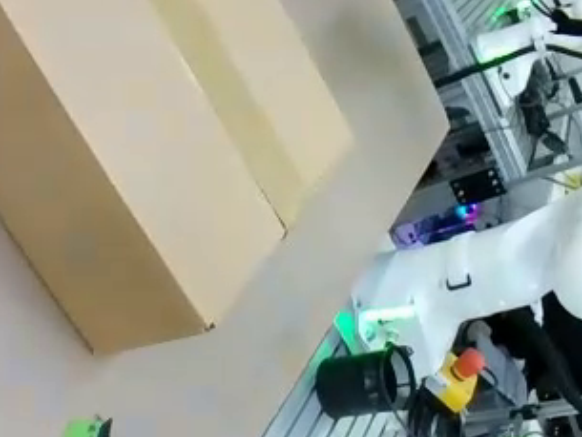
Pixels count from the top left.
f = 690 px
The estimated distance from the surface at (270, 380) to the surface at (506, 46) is 146 cm.
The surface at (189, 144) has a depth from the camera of 39 cm.
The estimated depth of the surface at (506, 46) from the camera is 175 cm.
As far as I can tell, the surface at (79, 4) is 35 cm from the camera.
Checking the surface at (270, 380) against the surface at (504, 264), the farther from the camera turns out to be the surface at (504, 264).
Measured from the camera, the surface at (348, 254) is 71 cm away.
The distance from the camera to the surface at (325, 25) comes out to 80 cm.
